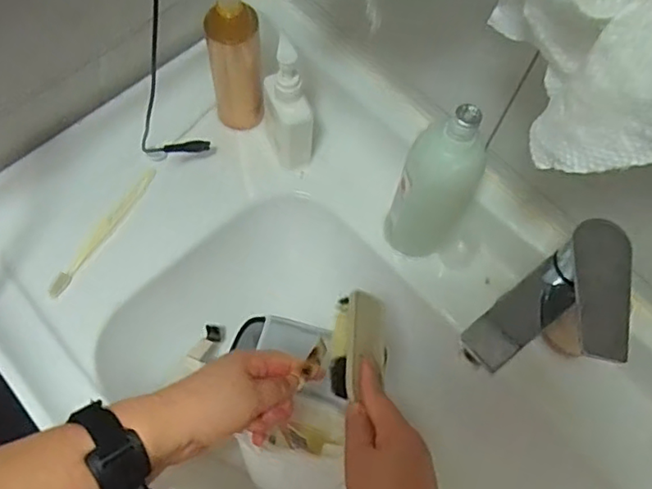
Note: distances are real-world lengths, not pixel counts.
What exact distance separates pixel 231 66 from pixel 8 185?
0.857 ft

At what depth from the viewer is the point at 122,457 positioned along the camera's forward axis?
36.6cm

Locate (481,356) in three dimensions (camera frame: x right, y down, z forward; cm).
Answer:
(11.5, 8.3, 45.4)

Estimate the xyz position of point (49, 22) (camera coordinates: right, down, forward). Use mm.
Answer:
(-255, -205, 535)

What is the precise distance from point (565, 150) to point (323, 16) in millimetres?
405

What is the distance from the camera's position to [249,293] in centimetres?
66.5

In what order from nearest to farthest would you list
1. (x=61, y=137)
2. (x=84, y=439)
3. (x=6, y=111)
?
(x=84, y=439) < (x=6, y=111) < (x=61, y=137)

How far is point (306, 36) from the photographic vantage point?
2.157 feet

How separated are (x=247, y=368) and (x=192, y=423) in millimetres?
56

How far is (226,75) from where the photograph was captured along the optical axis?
59.3 centimetres

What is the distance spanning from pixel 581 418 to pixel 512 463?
3.86 inches

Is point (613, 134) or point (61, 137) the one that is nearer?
point (613, 134)

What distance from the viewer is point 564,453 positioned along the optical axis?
63.4cm

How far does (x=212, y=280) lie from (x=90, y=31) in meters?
0.278

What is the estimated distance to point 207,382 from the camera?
1.364 ft

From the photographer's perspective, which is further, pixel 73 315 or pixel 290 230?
pixel 290 230

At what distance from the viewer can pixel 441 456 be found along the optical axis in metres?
0.719

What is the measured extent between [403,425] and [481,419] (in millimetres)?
296

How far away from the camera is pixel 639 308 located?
0.551 meters

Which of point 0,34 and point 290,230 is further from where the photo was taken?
point 290,230

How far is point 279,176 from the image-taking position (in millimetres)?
650

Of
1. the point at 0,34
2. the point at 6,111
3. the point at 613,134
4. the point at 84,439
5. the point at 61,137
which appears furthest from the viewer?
the point at 61,137

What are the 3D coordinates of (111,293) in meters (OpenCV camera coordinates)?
(-0.224, 0.051, 0.610)
